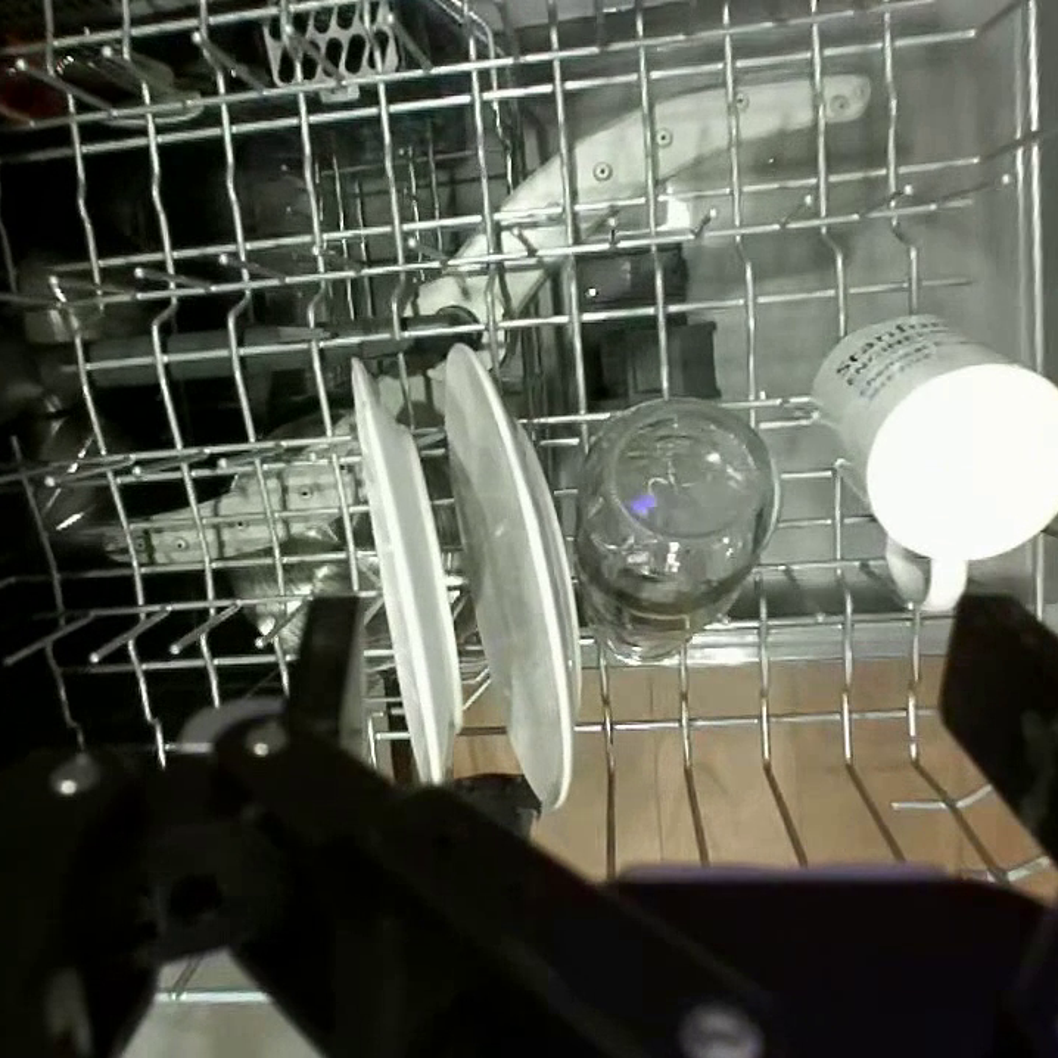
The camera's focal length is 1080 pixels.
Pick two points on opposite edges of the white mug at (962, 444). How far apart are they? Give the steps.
True span ≈ 11.1 cm
Endpoints: (902, 317), (1012, 551)
Span in the image = √((1012 - 902)² + (551 - 317)²) = 259 px
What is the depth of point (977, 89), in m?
0.502
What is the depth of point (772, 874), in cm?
9.7
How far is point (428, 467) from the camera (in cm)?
55.5
